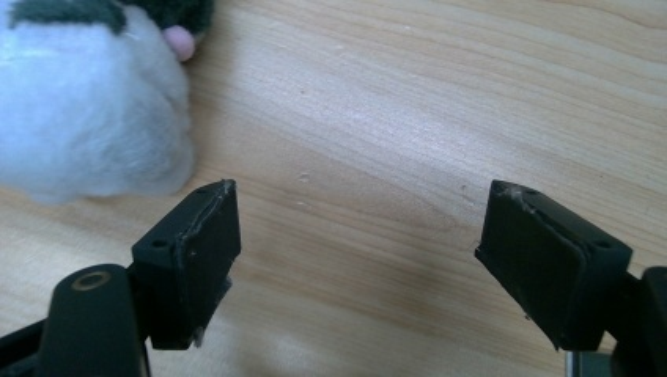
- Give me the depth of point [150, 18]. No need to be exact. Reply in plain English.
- Looking through the camera, point [150, 18] is about 9 cm away.
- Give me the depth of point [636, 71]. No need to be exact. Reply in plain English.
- Looking through the camera, point [636, 71] is about 14 cm away.
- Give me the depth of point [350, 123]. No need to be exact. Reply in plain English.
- Looking through the camera, point [350, 123] is about 13 cm away.
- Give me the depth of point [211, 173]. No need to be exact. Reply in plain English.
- Looking through the camera, point [211, 173] is about 12 cm away.
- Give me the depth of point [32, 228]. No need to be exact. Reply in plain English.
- Looking through the camera, point [32, 228] is about 11 cm away.
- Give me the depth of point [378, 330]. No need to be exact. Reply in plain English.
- Looking through the camera, point [378, 330] is about 12 cm away.
